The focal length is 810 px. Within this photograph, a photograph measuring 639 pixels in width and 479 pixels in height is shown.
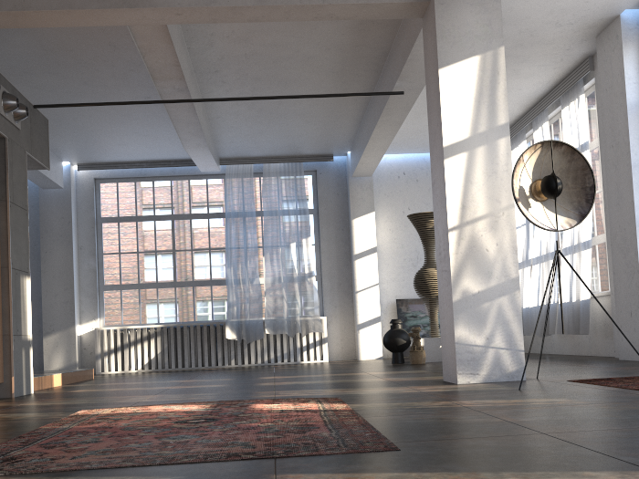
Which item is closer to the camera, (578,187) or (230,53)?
(578,187)

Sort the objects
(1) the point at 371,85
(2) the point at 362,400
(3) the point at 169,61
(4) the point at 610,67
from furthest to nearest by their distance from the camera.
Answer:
(1) the point at 371,85 > (4) the point at 610,67 > (3) the point at 169,61 > (2) the point at 362,400

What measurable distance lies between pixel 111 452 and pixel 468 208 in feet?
14.1

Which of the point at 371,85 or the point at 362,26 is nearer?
the point at 362,26

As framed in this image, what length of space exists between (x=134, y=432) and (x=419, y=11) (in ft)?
16.2

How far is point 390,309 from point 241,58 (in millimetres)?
6949

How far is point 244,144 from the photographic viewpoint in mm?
14560

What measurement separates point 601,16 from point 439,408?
649 cm

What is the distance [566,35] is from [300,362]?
25.6ft

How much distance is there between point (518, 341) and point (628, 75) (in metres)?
4.17

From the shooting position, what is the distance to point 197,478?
8.56 feet

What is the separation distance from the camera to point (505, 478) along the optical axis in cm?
232

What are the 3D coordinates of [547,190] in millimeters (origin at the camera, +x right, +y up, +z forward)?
(1787, 384, 6360)

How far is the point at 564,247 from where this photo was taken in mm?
11721

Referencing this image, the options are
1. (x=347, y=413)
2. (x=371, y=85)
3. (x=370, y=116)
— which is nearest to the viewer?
(x=347, y=413)

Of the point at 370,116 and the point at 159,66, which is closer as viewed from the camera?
the point at 159,66

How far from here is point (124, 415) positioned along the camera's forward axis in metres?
5.02

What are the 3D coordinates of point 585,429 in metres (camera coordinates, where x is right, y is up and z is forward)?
(1.12, -0.80, 3.34)

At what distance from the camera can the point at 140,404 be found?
20.4 ft

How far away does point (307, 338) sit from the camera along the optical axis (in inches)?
599

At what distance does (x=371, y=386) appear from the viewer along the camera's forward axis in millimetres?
7002

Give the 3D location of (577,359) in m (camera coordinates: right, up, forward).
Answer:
(3.39, -1.57, 10.53)

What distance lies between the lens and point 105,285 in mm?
15407
